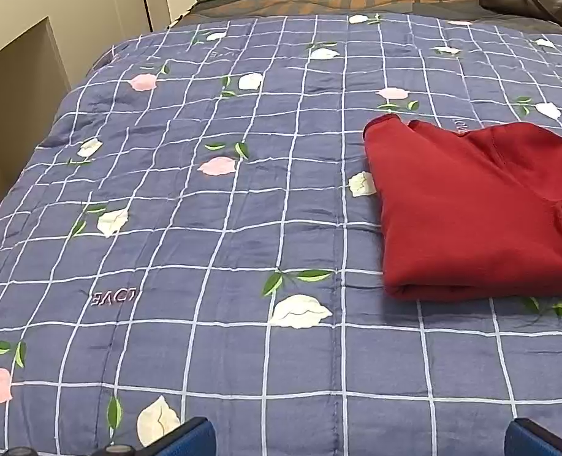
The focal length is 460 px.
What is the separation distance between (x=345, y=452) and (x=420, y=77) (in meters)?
0.65

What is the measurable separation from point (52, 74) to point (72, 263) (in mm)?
1259

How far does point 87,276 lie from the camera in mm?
498

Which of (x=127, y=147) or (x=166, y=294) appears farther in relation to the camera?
(x=127, y=147)

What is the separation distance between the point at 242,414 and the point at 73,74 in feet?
5.13

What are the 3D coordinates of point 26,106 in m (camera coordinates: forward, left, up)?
(1.525, 0.991, 0.506)

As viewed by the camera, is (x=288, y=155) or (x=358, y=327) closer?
(x=358, y=327)

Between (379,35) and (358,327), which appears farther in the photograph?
(379,35)

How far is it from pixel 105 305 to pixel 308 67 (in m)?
0.56

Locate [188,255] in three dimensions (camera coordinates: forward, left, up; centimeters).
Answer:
(49.7, 10.2, -2.8)

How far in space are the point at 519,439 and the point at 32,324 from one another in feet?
1.62

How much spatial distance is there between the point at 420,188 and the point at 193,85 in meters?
0.53

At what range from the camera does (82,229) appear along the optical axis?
1.843 feet

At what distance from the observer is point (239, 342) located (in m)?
0.40

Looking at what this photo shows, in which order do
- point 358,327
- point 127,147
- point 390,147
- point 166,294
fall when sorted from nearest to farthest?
point 358,327 < point 166,294 < point 390,147 < point 127,147

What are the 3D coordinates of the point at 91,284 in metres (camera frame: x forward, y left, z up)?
(0.487, 0.217, -0.055)

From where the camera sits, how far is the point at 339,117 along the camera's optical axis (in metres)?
0.69

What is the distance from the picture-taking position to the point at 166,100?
0.79m

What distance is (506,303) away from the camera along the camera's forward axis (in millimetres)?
393

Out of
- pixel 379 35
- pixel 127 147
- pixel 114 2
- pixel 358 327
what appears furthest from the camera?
pixel 114 2

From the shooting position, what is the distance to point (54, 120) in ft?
2.63

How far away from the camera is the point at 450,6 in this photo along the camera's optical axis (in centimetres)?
120.5

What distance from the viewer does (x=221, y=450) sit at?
338mm
